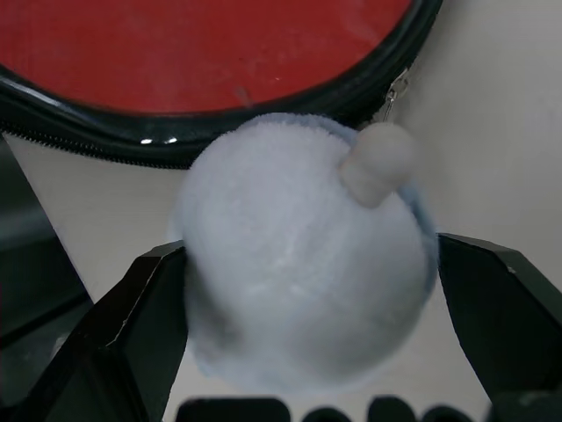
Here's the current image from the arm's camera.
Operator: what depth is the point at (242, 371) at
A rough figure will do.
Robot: About 8 centimeters from the camera.
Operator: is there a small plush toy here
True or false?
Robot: true
